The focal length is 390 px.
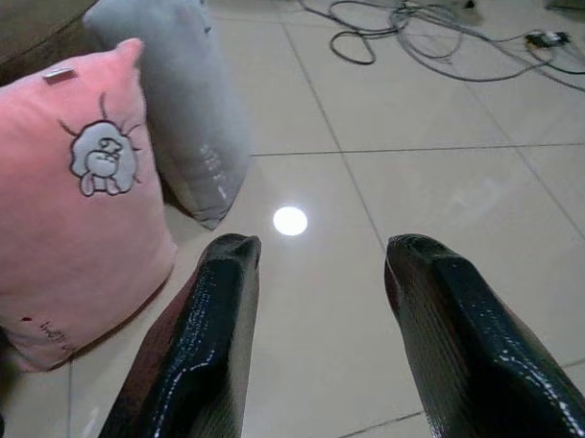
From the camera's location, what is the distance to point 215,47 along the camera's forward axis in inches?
23.62

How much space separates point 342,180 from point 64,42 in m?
0.58

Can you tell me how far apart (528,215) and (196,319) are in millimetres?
1049

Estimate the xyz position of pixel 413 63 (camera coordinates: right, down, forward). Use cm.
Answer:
(38.0, -48.7, 121.6)

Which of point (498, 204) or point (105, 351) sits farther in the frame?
point (498, 204)

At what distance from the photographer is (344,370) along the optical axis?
63.0 centimetres

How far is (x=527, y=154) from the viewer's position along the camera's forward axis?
107.7 cm

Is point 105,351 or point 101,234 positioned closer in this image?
point 101,234

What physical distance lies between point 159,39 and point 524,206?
2.919 ft

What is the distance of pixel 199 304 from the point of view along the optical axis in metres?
0.06

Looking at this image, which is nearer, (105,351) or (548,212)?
(105,351)

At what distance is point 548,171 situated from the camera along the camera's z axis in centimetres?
105.2

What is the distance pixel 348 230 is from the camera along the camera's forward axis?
0.80 m

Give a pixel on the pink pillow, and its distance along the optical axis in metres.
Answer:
(82, 188), 0.384 metres

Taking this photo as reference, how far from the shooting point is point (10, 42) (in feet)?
1.25

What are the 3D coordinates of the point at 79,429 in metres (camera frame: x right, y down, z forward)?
(-0.281, 0.278, 0.518)

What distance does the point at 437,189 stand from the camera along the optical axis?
0.91m

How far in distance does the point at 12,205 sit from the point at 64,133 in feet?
0.26
